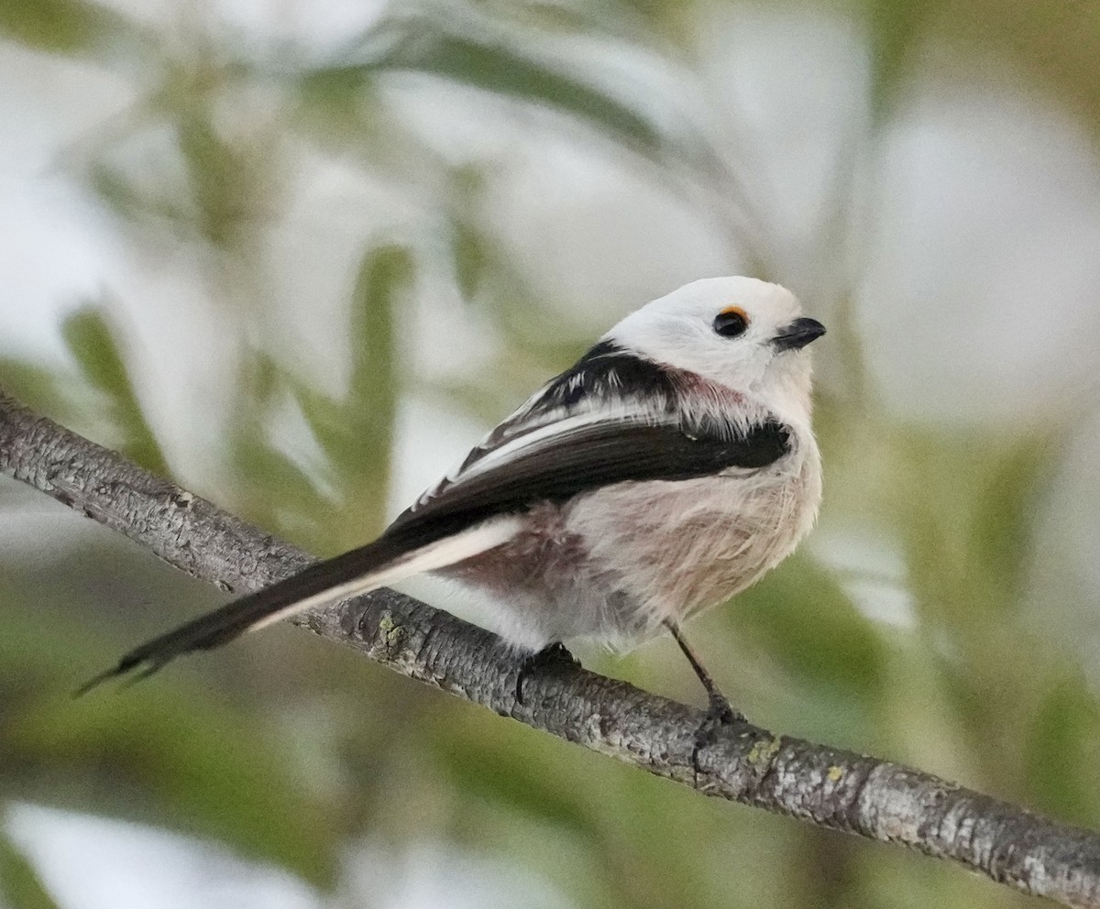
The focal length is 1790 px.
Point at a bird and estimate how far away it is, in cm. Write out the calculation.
Location: (604, 491)
Opposite edges: (82, 689), (808, 392)
Apparent size = √((808 − 82)² + (689 − 392)²) = 784 px
Real size ≈ 12.2 cm
Depth = focal length × real size ÷ apparent size = 1790 × 12.2 ÷ 784 = 27.9 cm
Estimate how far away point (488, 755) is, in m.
0.30
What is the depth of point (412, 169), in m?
0.35
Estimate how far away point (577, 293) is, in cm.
34.9
